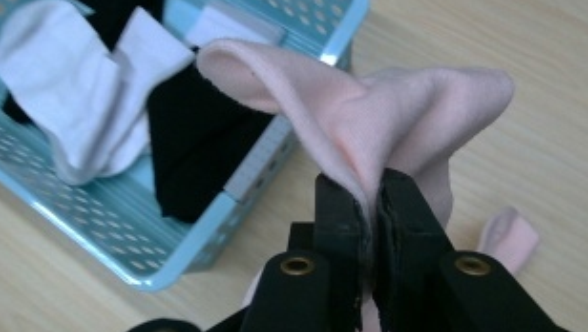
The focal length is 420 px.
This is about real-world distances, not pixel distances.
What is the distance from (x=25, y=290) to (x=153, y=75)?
0.599 ft

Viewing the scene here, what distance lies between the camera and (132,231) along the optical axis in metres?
0.285

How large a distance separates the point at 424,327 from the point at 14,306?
0.334 m

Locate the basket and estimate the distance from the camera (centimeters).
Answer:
(209, 233), 21.7 centimeters

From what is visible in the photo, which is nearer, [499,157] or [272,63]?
[272,63]

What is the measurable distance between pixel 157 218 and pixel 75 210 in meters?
0.062

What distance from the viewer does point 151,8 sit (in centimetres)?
34.9

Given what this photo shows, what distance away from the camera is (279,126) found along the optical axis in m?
0.225

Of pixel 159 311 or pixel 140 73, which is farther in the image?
pixel 140 73

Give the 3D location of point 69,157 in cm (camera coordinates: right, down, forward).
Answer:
(-15.2, -0.6, 29.3)

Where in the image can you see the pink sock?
(378, 119)

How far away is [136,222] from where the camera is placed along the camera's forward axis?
0.307 meters

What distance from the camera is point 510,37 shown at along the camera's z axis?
30.5 centimetres

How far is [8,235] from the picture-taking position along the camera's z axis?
12.82 inches

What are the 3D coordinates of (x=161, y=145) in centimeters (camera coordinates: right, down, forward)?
(-9.2, -1.4, 29.8)

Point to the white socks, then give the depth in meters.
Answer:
(73, 81), 0.327 meters

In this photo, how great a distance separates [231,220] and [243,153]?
0.053m

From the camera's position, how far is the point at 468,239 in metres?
0.272

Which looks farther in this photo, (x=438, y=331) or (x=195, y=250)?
(x=195, y=250)

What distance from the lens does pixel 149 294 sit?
0.297 metres
